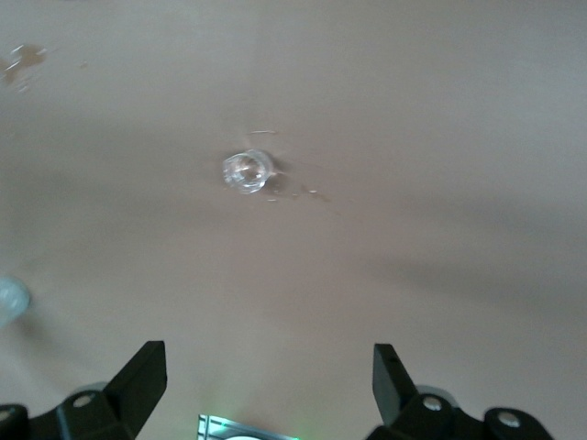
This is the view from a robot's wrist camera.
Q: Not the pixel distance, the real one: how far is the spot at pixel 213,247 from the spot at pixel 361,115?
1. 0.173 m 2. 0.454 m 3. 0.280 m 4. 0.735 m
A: 3
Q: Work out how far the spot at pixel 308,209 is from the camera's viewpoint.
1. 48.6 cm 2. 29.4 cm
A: 1
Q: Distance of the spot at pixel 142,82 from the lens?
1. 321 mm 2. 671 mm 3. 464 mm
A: 3
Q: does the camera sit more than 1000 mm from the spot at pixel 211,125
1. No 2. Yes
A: 1
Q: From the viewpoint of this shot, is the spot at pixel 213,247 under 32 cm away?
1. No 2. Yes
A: 1
